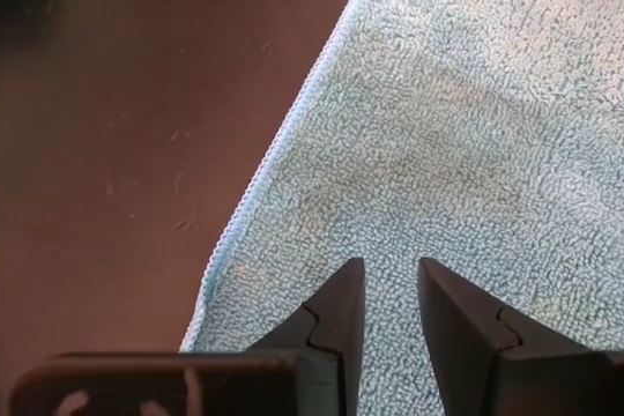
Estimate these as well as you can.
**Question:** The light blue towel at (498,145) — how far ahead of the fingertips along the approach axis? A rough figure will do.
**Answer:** 5 cm.

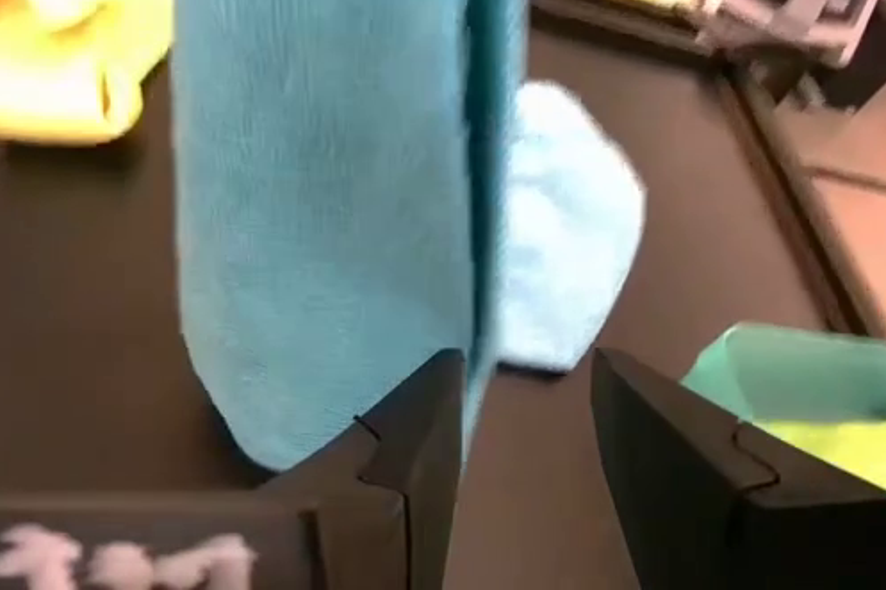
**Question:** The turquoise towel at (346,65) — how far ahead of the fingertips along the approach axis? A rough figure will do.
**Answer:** 2 cm.

